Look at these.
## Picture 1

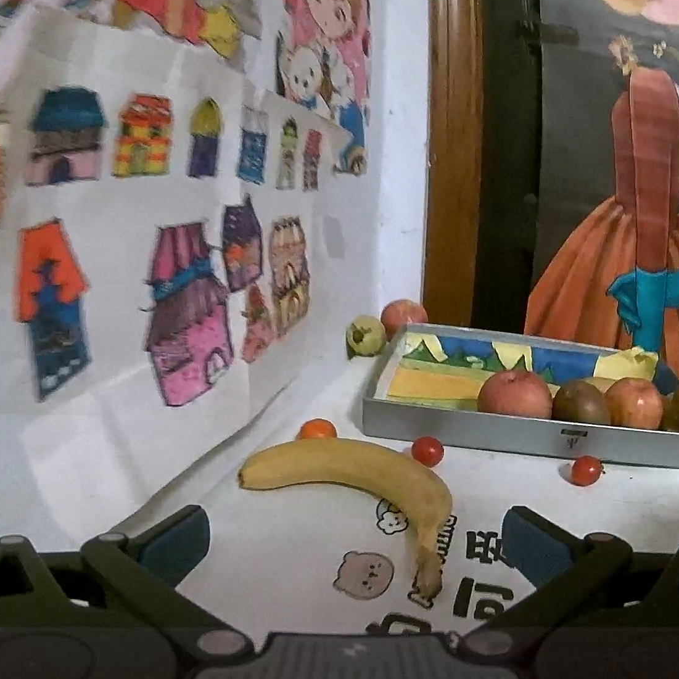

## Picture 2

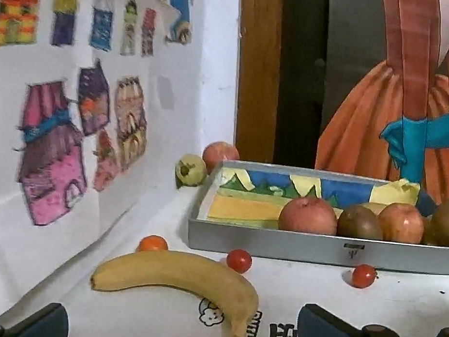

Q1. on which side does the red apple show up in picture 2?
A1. right

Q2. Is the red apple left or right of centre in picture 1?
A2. right

